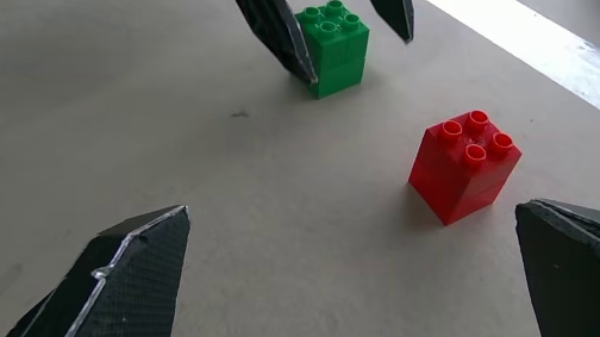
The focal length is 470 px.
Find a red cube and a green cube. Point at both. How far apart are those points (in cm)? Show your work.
Red cube: pixel (466, 161), depth ≈ 18.6 cm
Green cube: pixel (336, 32), depth ≈ 24.2 cm
Offset in the image plane ≈ 8.3 cm
Depth offset = 24.2 - 18.6 = 5.6 cm
Distance = √(offset in the image plane² + depth offset²) = √(8.3² + 5.6²) = 10.0 cm
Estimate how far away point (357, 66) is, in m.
0.260
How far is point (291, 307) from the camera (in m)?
0.184
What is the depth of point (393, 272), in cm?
19.6
